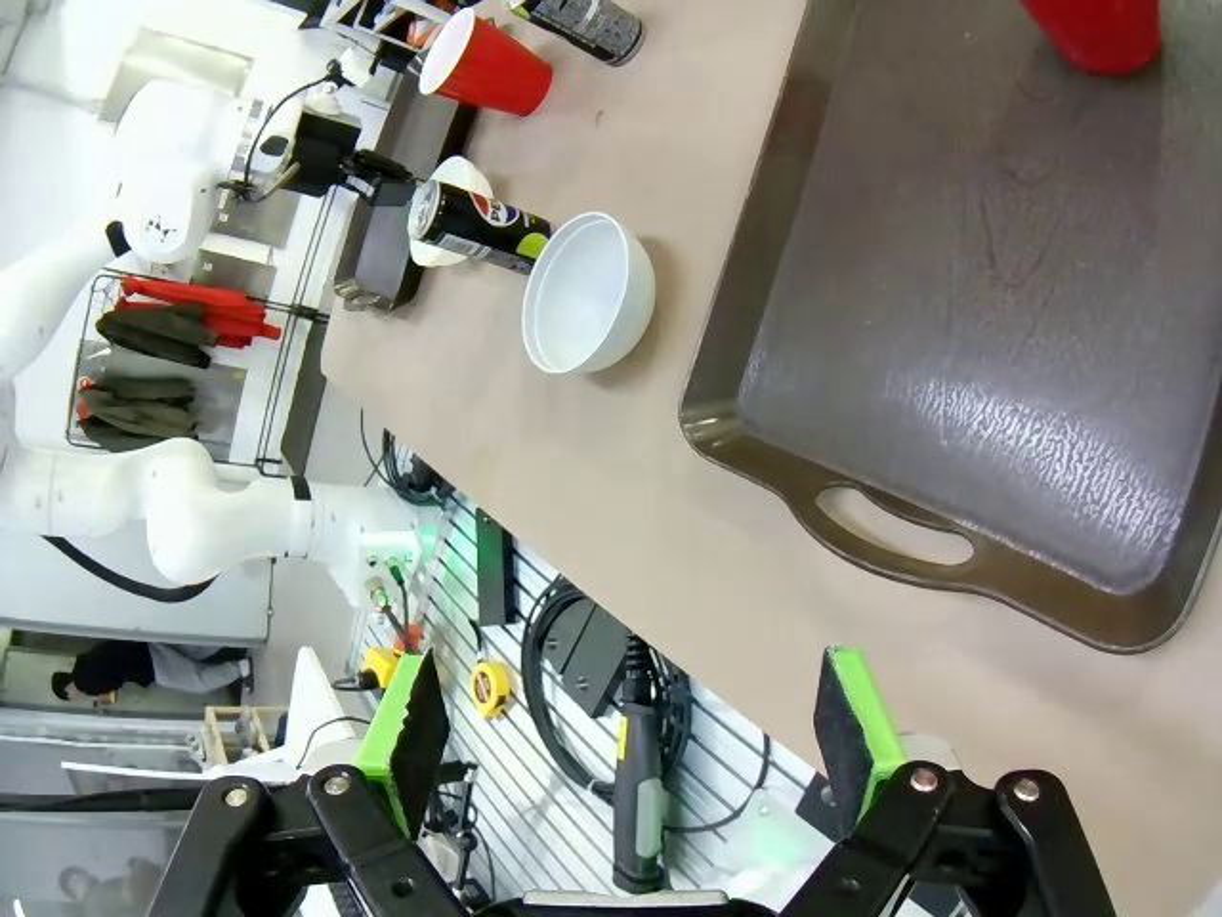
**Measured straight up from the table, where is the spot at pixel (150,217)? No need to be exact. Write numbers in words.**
Thirty-three centimetres.

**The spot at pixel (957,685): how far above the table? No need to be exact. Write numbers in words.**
Zero centimetres.

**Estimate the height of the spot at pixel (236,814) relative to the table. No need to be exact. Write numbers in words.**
Thirty centimetres.

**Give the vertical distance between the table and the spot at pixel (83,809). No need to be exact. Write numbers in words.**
Thirty-five centimetres.

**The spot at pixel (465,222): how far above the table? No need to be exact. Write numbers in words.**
Nine centimetres.

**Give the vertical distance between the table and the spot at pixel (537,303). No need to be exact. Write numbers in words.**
Four centimetres.

